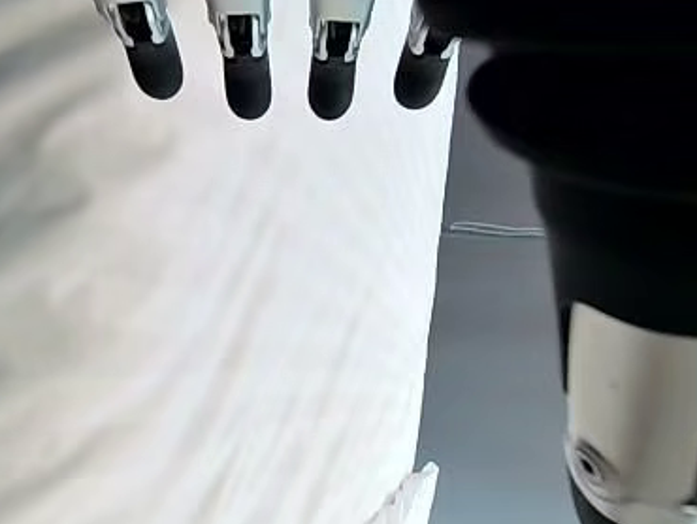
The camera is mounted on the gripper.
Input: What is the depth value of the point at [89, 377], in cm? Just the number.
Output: 26.0
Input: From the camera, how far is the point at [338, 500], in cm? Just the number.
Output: 69.9
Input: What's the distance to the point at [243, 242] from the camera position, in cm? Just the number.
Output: 36.9
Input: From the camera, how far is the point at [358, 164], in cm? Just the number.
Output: 57.4
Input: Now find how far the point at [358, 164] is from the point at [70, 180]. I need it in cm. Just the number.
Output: 35.4
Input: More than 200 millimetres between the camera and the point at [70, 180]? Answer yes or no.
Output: Yes
